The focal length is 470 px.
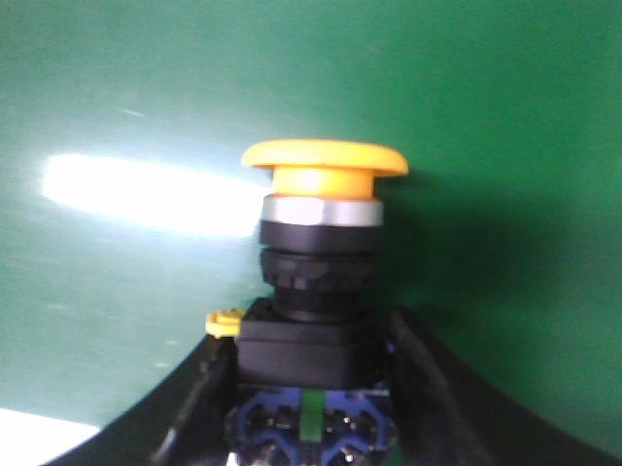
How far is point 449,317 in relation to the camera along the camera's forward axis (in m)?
0.132

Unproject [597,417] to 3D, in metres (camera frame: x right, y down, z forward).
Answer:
(0.079, 0.054, 0.134)

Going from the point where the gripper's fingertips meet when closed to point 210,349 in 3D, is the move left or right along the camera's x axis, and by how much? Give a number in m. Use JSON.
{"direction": "left", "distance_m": 0.022}

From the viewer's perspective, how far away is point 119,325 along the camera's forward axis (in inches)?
5.18

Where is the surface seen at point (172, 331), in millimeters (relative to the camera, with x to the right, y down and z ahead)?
(-39, 30, 132)

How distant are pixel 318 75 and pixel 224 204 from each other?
0.043 meters

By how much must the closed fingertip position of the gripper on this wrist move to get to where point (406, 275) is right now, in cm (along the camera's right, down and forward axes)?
(2.5, -1.7, 1.4)

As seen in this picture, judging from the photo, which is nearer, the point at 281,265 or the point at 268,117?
the point at 281,265

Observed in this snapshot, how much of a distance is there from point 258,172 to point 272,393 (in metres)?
0.060

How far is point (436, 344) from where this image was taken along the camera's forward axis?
0.096 metres

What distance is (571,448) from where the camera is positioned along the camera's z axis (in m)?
0.063

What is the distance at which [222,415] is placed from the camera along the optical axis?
9.3 cm

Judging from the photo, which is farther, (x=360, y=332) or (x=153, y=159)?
(x=153, y=159)

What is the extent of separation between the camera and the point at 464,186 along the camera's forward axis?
0.427ft

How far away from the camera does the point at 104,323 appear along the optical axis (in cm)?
13.1

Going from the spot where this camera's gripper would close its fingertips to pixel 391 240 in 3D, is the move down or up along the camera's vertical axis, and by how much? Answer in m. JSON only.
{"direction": "up", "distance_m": 0.027}

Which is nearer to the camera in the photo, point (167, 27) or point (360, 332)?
point (360, 332)

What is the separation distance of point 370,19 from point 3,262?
0.118 metres

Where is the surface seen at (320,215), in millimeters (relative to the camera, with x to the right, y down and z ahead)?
(1, -2, 94)

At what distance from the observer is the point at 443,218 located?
13.1 centimetres

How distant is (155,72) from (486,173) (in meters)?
0.094

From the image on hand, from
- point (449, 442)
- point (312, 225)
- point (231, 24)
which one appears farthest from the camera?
point (231, 24)

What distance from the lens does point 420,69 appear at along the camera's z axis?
127 mm

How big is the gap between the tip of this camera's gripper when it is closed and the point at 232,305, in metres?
0.029

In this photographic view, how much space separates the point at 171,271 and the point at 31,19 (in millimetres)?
77

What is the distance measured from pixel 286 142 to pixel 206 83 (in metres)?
0.047

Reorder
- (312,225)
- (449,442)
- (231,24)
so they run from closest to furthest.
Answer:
1. (449,442)
2. (312,225)
3. (231,24)
